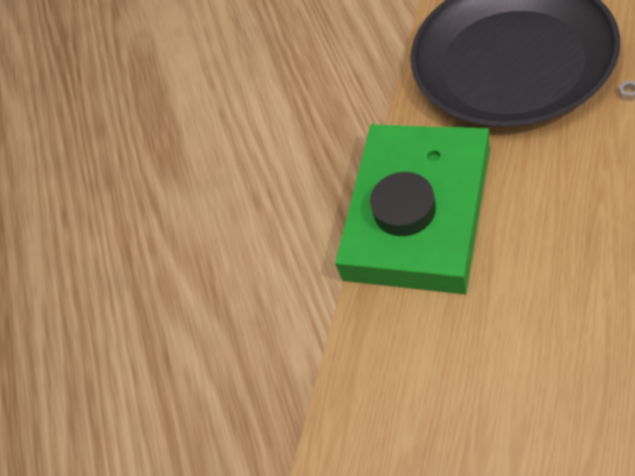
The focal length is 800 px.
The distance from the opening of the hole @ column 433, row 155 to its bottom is 0.5 cm.
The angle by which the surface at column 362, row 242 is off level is 0 deg.
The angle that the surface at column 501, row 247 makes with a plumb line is 90 deg.
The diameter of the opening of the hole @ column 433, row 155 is 1.0 cm.
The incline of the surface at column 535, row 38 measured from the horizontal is 0 deg.
